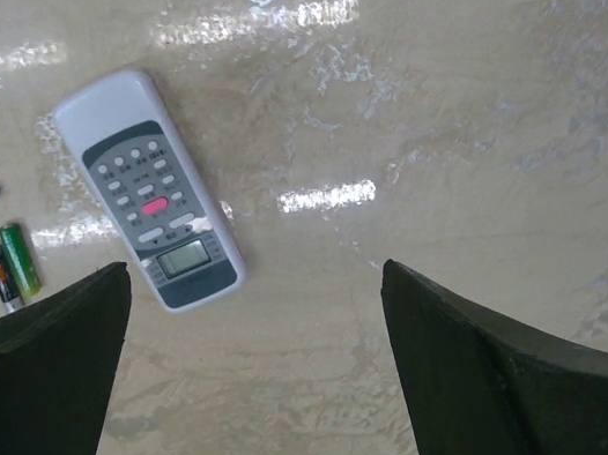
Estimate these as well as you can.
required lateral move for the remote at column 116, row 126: left
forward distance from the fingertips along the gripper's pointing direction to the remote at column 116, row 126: 0.099 meters
